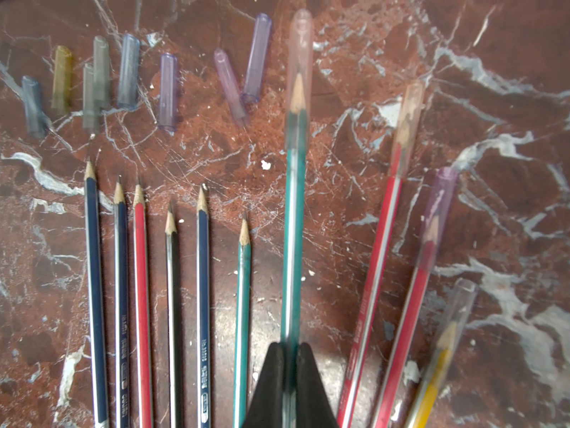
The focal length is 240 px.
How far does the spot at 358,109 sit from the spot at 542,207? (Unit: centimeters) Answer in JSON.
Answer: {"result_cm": 9.6}
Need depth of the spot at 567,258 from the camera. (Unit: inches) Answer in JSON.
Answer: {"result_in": 4.2}
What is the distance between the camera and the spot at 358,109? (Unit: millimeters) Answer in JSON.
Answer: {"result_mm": 133}
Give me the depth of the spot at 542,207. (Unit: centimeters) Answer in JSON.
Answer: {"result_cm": 11.0}
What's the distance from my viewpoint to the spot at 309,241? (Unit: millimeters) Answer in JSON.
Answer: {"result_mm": 135}
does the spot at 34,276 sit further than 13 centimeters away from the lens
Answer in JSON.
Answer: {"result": true}
